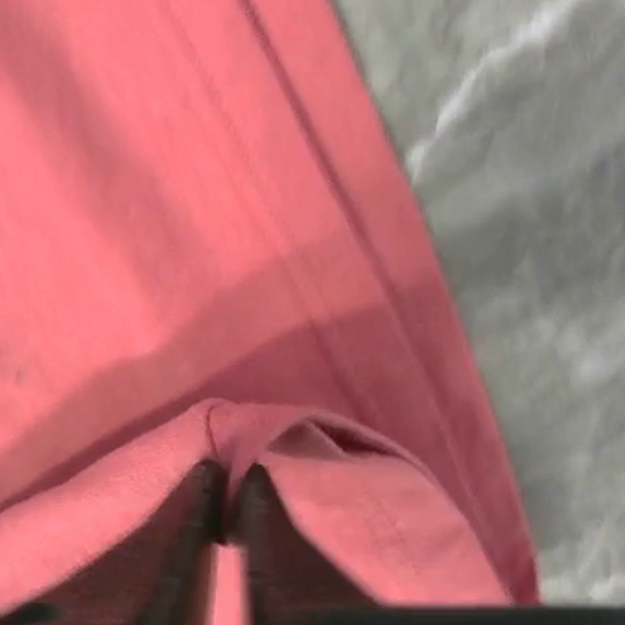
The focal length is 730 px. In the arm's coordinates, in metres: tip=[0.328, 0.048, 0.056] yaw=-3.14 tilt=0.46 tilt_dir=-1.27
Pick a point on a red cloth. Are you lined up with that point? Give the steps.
Red cloth: pixel (21, 231)
Going straight down, the gripper lands at: (260, 390)
Offset right in the picture ~ -0.061 m
Offset up in the picture ~ 0.040 m
Picture right, in the arm's axes = (cos(yaw), sin(yaw)) = (cos(-3.14), sin(-3.14)) = (-1.000, -0.002)
Picture up, in the arm's axes = (-sin(yaw), cos(yaw)) = (0.002, -1.000)
Move = offset right * picture right + offset up * picture up = -0.061 * (-1.000, -0.002) + 0.040 * (0.002, -1.000) = (0.061, -0.040) m
Goal = tip + move = (0.328, 0.048) + (0.061, -0.040) = (0.389, 0.008) m
Distance to move = sqrt(0.061**2 + (-0.040)**2) = 0.073 m
Lined up (within 0.02 m)? 0.073 >= 0.02, so no
